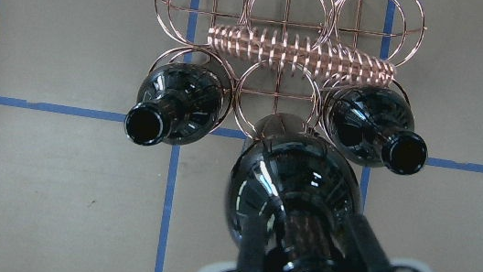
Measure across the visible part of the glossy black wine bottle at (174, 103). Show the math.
Real size ≈ 6.7 cm
Opposite edges: (174, 63), (174, 144)
Size in the image = 144 - 63 = 81 px
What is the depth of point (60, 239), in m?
0.530
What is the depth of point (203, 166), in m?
0.526
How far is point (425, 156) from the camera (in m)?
0.271
